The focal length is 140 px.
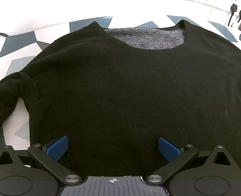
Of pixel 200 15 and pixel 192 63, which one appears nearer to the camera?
pixel 192 63

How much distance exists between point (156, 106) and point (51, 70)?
150 mm

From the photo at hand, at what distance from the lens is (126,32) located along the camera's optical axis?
0.248 m

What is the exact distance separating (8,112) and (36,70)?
0.244ft

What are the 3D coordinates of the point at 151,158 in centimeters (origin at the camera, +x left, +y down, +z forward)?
(-3.2, 6.0, 13.0)

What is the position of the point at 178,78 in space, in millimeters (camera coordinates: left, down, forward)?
(-84, -29, 192)

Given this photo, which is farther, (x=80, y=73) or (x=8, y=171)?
(x=80, y=73)

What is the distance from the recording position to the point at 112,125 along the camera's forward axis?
0.480 feet

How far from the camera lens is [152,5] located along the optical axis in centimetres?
32.5

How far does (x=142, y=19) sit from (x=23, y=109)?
324 millimetres

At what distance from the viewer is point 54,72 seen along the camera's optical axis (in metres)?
0.182

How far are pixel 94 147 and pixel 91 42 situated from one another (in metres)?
0.159

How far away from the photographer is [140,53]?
8.30 inches

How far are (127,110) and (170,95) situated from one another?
0.063m

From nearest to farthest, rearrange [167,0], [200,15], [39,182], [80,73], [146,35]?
[39,182] < [80,73] < [146,35] < [167,0] < [200,15]

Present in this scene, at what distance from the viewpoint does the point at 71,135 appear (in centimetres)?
13.7

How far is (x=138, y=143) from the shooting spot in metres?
0.138

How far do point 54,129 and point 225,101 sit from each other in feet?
0.794

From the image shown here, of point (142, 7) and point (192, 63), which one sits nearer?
point (192, 63)

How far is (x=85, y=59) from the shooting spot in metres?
0.193

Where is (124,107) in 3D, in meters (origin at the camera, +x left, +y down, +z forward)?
(-0.004, 0.011, 0.162)

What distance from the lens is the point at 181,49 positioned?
224 mm

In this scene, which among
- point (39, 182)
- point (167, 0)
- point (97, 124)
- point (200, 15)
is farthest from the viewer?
point (200, 15)
